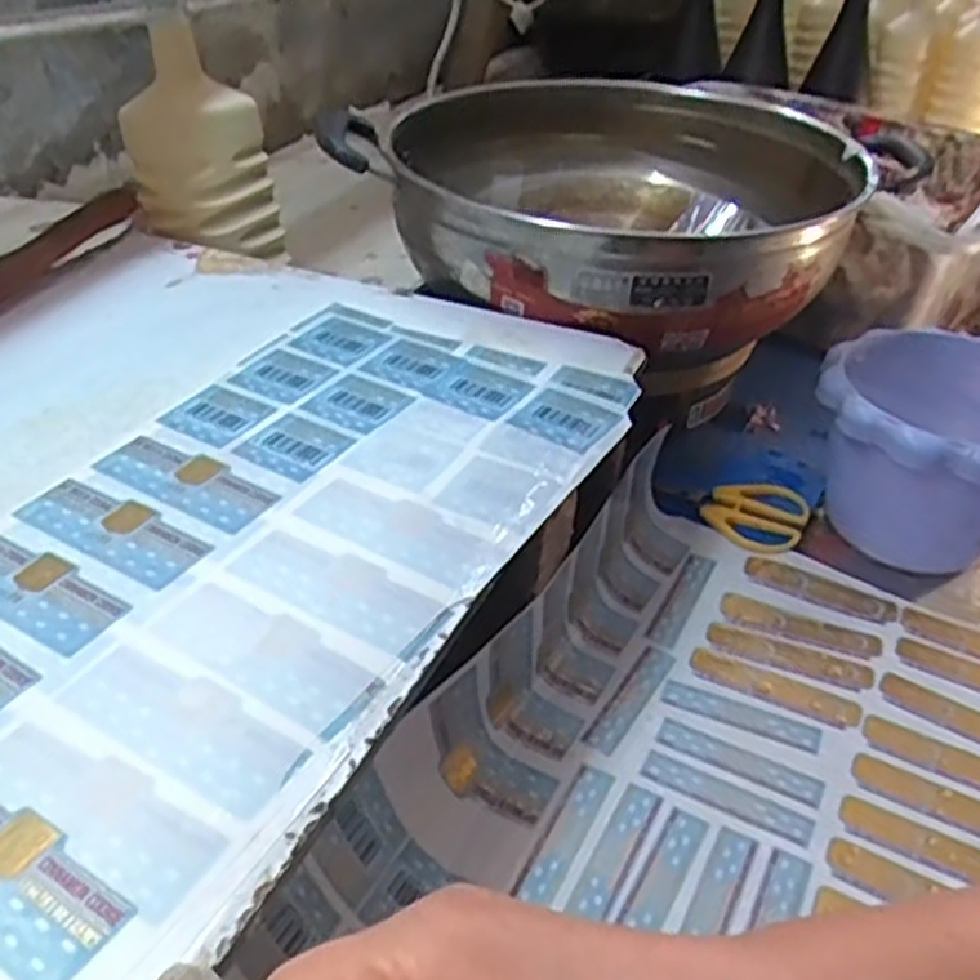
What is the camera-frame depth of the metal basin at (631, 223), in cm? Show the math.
Edges: (315, 137), (850, 239)
Physical size parallel to the image plane ≈ 38.8 cm
Size in the image = √((850 - 315)² + (239 - 137)²) = 545 px
Focal length ≈ 950 px
Distance from the camera = focal length × physical size / size in the image = 950 × 38.8 / 545 = 67.6 cm
